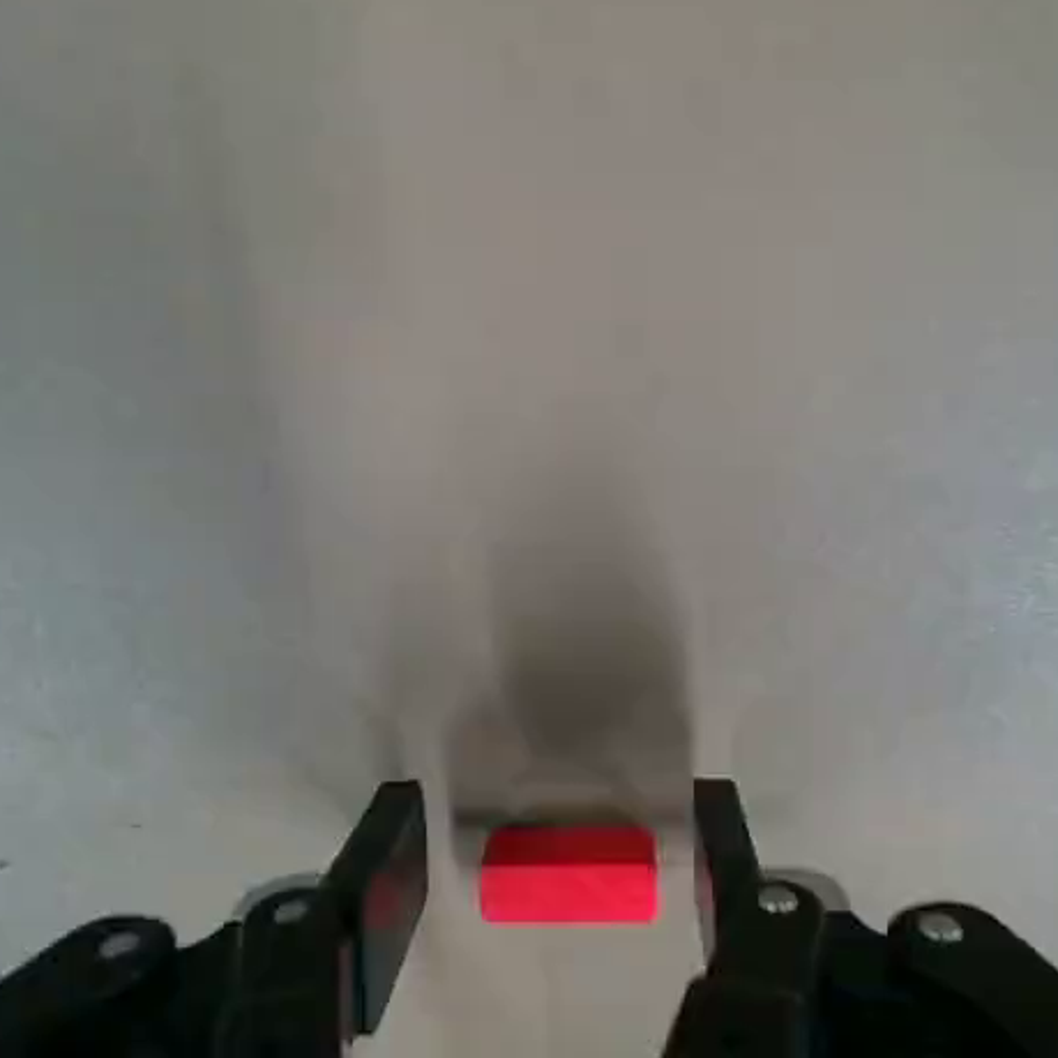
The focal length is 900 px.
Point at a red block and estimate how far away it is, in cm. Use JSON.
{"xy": [547, 872], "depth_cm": 15.5}
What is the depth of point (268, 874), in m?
0.167
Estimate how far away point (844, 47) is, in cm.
14.3
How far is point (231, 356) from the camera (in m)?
0.152
